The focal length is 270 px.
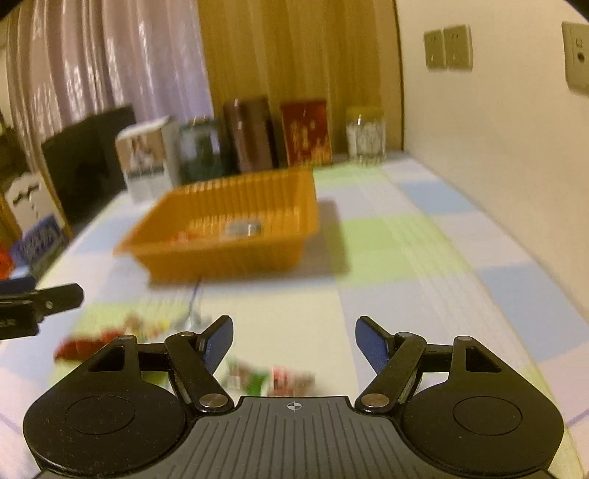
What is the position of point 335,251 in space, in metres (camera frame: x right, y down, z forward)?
(0.054, -0.004, 0.362)

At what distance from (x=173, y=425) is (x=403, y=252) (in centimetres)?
34.2

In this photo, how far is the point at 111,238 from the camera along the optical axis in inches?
19.08

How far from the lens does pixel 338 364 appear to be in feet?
0.73

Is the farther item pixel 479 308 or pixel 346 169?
pixel 346 169

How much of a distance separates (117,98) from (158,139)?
3.964 ft

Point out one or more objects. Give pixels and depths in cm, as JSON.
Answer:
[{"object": "tray", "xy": [221, 254], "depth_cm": 31.5}]

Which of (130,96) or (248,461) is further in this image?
(130,96)

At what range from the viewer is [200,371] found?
0.07 meters

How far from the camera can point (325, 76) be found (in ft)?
1.93

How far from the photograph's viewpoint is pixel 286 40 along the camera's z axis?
1.733 ft

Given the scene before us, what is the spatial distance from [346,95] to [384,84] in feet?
0.37

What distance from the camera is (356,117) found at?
57.9 cm

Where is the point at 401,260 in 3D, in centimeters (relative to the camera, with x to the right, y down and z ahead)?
(13.4, 0.7, 32.9)

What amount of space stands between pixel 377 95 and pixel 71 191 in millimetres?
1079

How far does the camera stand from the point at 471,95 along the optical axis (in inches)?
13.86

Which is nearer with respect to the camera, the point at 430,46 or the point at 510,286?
the point at 510,286

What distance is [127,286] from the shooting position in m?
0.35
